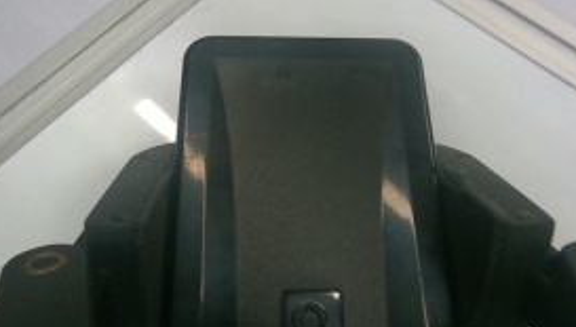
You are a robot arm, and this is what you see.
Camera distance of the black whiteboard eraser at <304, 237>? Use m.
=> 0.077
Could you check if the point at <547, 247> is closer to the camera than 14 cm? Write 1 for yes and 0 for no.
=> 1
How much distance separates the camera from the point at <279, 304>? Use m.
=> 0.072
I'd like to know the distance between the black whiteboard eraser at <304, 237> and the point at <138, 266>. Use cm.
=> 2.7
